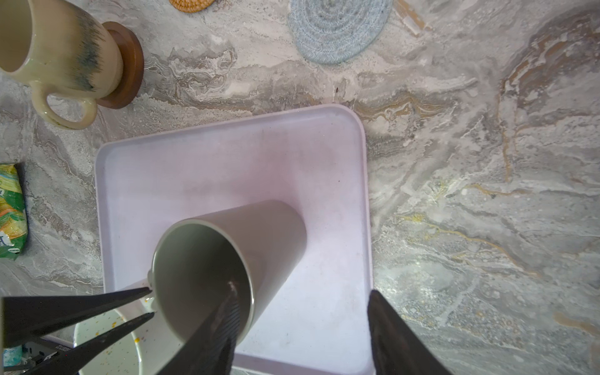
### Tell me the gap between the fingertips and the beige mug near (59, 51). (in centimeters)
33.3

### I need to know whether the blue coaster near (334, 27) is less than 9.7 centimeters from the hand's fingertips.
No

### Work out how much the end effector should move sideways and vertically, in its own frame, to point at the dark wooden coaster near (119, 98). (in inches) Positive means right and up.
[-10.1, 2.2]

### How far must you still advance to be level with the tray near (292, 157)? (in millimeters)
156

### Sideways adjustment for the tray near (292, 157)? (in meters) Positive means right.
-0.010

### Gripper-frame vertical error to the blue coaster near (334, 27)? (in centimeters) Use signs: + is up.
12.4

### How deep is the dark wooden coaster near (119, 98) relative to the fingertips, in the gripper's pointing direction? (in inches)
9.8

